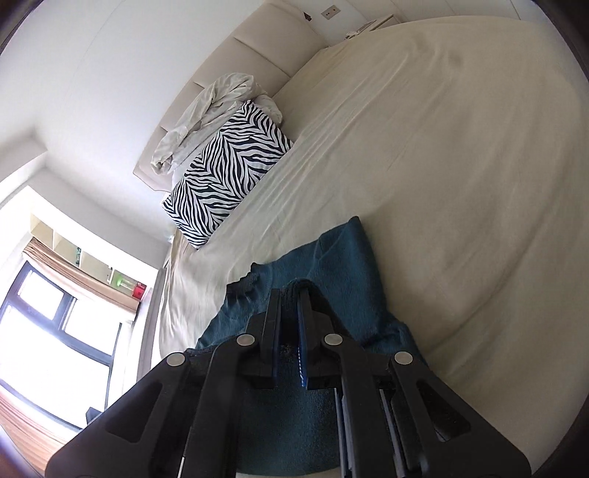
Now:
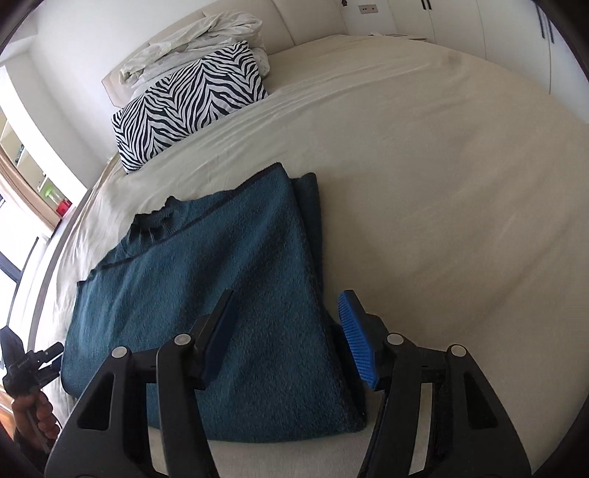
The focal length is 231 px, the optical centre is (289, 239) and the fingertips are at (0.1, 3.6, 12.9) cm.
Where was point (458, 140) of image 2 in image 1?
[454, 135]
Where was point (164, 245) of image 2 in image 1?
[261, 303]
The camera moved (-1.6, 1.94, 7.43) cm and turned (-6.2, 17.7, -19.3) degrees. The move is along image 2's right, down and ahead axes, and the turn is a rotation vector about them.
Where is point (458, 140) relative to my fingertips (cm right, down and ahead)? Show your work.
Match in image 1: (454, 135)
Lens distortion: too large to triangulate
Estimated depth: about 20.2 cm
Right of the camera: about 20.2 cm
Down from the camera: about -11.9 cm
Offset = (right, down, depth) - fingertips = (20.2, -11.9, 20.2) - (0.1, 3.6, 12.9) = (20.1, -15.5, 7.3) cm
Between the fingers? no
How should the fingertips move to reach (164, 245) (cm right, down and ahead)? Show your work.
Match in image 1: (261, 303)
Lens distortion: too large to triangulate
Estimated depth: about 26.6 cm
Right of the camera: about -16.1 cm
Down from the camera: about 0.7 cm
Offset = (right, down, depth) - fingertips = (-16.1, 0.7, 26.6) - (0.1, 3.6, 12.9) = (-16.2, -2.9, 13.7) cm
Between the fingers? no
